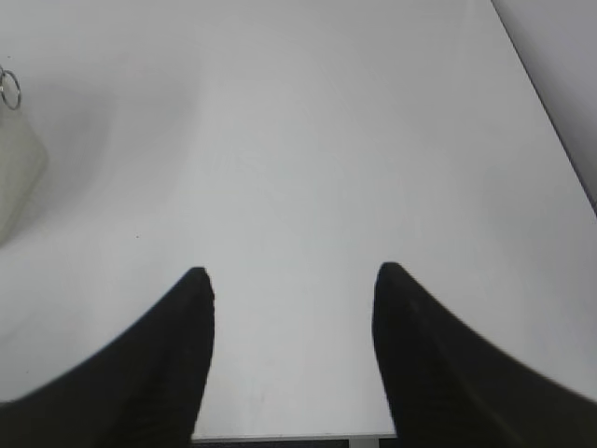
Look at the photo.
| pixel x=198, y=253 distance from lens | 371 mm |
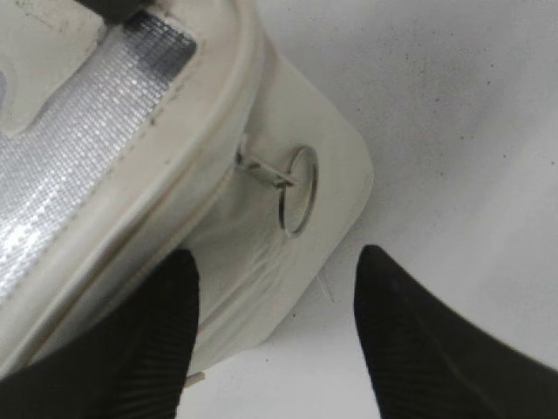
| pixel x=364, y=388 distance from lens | 207 mm |
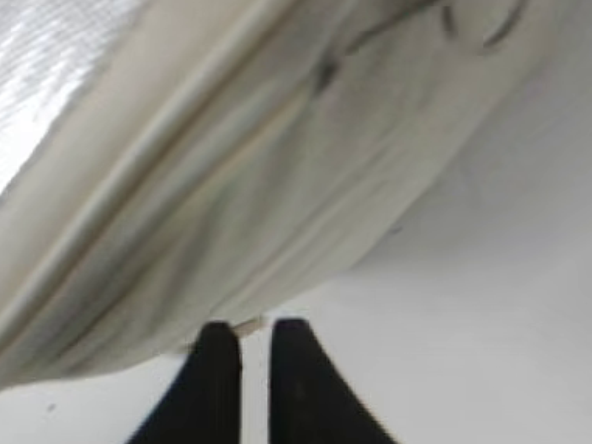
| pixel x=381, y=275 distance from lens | 239 mm |
